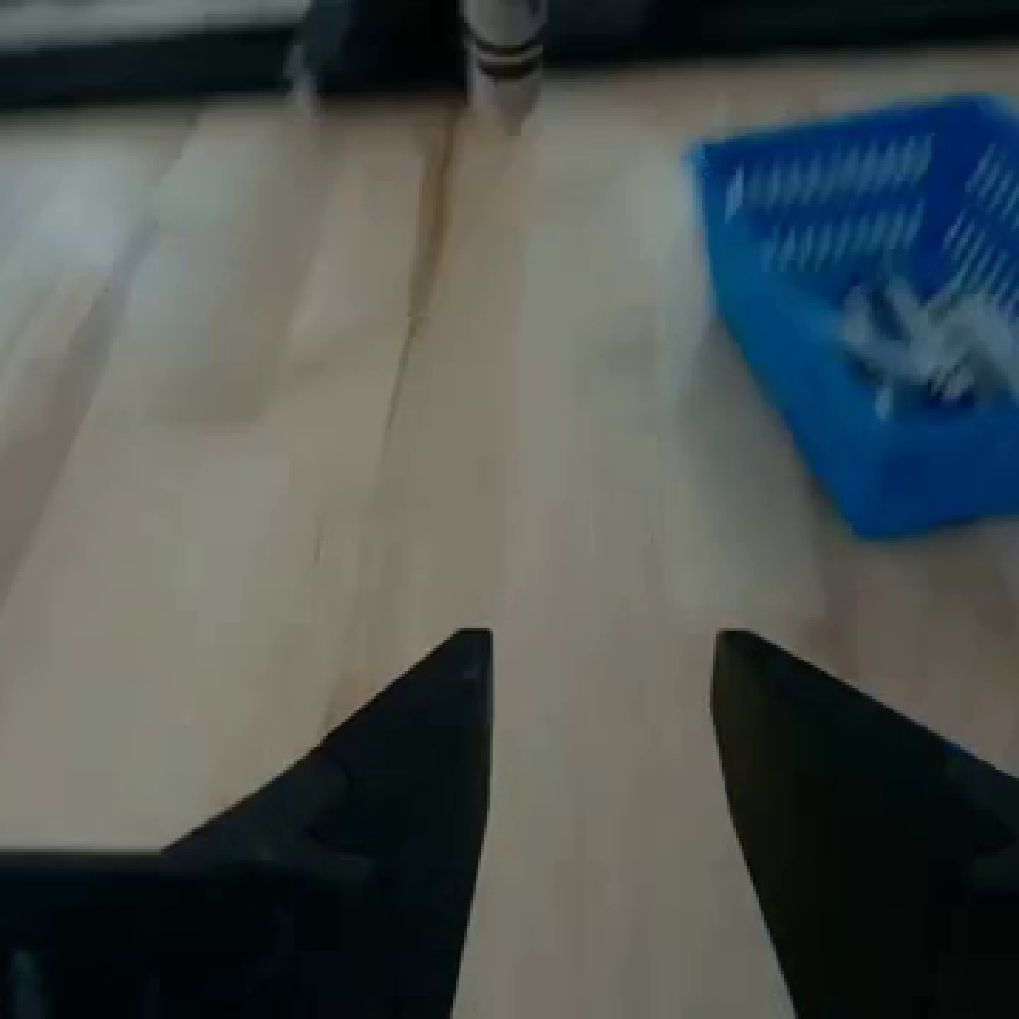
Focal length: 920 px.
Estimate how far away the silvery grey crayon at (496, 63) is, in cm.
46.0
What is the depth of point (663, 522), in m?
0.276
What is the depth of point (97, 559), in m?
0.287
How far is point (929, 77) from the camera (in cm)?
44.9
